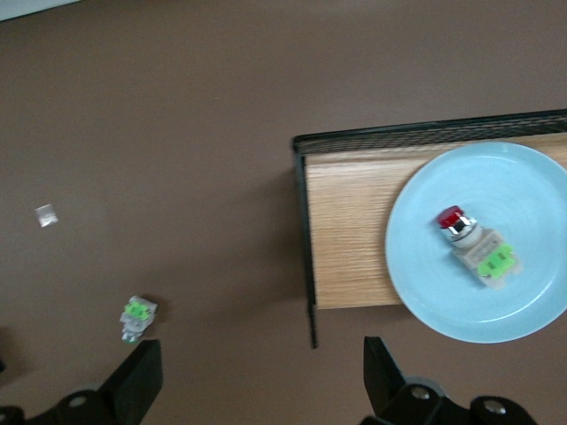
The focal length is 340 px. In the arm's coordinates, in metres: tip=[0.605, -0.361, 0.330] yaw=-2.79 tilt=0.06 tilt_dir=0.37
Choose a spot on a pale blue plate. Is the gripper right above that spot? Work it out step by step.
Pale blue plate: pixel (507, 185)
Spot straight below the gripper: (292, 238)
Offset right in the image ≈ 0.209 m
Offset up in the image ≈ 0.073 m
Image right, in the arm's axes = (cos(yaw), sin(yaw)) = (cos(-2.79), sin(-2.79)) = (-0.939, -0.344)
Image up, in the arm's axes = (-sin(yaw), cos(yaw)) = (0.344, -0.939)
Move = offset right * image right + offset up * image up = 0.209 * (-0.939, -0.344) + 0.073 * (0.344, -0.939) = (-0.171, -0.140) m
Goal = tip + move = (0.605, -0.361) + (-0.171, -0.140) = (0.434, -0.501) m
Distance to move = sqrt((-0.171)^2 + (-0.140)^2) = 0.221 m
Lined up (within 0.02 m)? 0.221 >= 0.02, so no
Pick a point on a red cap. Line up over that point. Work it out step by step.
Red cap: pixel (452, 214)
Spot straight below the gripper: (292, 238)
Offset right in the image ≈ 0.156 m
Offset up in the image ≈ 0.046 m
Image right, in the arm's axes = (cos(yaw), sin(yaw)) = (cos(-2.79), sin(-2.79)) = (-0.939, -0.344)
Image up, in the arm's axes = (-sin(yaw), cos(yaw)) = (0.344, -0.939)
Move = offset right * image right + offset up * image up = 0.156 * (-0.939, -0.344) + 0.046 * (0.344, -0.939) = (-0.131, -0.097) m
Goal = tip + move = (0.605, -0.361) + (-0.131, -0.097) = (0.474, -0.458) m
Distance to move = sqrt((-0.131)^2 + (-0.097)^2) = 0.163 m
Lined up before moving (within 0.02 m)? 0.163 >= 0.02, so no
